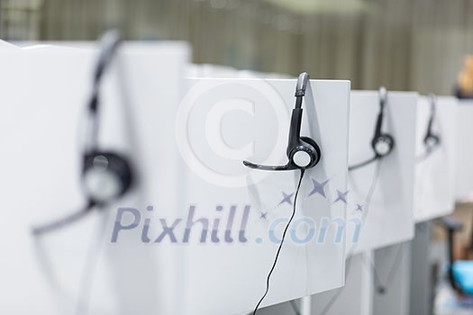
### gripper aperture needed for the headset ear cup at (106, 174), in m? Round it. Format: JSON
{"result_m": 0.05}

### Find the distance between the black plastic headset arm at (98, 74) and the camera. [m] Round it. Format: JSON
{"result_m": 1.10}

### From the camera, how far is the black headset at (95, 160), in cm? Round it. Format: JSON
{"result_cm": 110}

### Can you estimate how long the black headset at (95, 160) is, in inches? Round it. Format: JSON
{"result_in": 8}

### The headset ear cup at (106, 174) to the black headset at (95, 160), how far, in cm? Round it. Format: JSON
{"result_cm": 2}

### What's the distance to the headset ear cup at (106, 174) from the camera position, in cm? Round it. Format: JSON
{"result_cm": 110}

